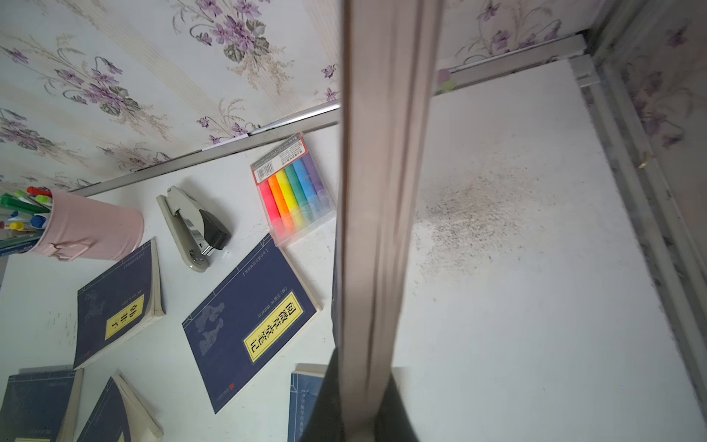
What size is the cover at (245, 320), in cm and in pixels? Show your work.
True span ≈ 17.8 cm
Edges: (199, 368), (293, 271)
Apparent span = √((293 - 199)² + (368 - 271)²) = 135 px
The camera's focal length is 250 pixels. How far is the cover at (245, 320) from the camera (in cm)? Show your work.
Depth = focal length × true span / apparent span = 250 × 17.8 / 135 = 33.0 cm
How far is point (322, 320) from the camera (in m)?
0.304
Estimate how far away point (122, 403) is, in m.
0.347
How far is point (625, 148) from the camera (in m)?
0.259
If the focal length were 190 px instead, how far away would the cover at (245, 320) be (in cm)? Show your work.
Depth = focal length × true span / apparent span = 190 × 17.8 / 135 = 25.1 cm
